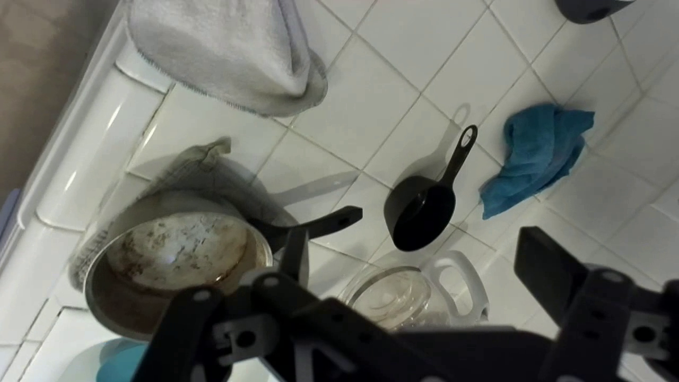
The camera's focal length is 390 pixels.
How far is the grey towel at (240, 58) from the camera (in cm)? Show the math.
Physical size ≈ 15.2 cm
Opposite edges: (146, 58), (320, 58)
Size in pixels = 320 − 146 = 174 px
Depth = focal length × physical size / size in pixels = 390 × 15.2 / 174 = 34.1 cm
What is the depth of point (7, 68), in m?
1.06
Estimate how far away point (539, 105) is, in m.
0.52
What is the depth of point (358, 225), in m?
0.52
